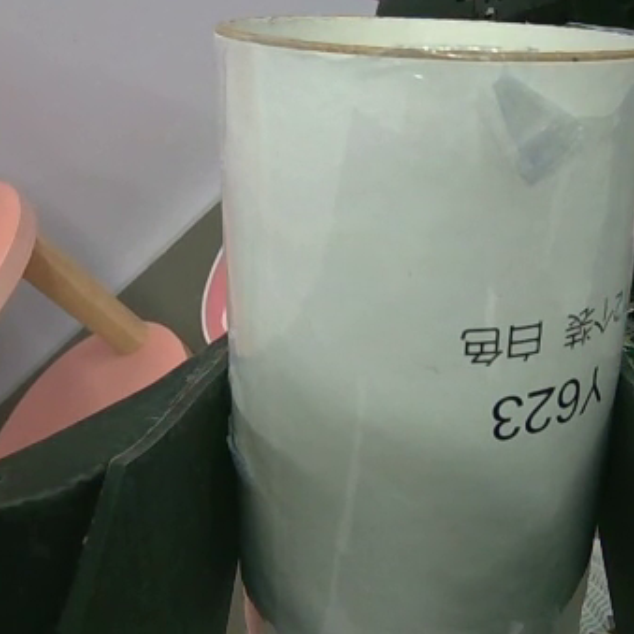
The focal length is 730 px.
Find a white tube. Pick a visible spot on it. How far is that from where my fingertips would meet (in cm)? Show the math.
Where the fingertips would meet: at (420, 344), depth ~ 14.9 cm
White tube: at (432, 178), depth ~ 7.6 cm
Ahead = object depth - fingertip depth = 7.6 - 14.9 = -7.3 cm
Right of the fingertips ~ 0.1 cm
Down from the fingertips ~ -2.7 cm
Total distance = sqrt(ahead**2 + right**2 + down**2) = sqrt((-7.3)**2 + 0.1**2 + (-2.7)**2) = 7.8 cm
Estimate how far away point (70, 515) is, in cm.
6.8
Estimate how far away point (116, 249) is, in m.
0.705
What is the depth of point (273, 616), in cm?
10.9
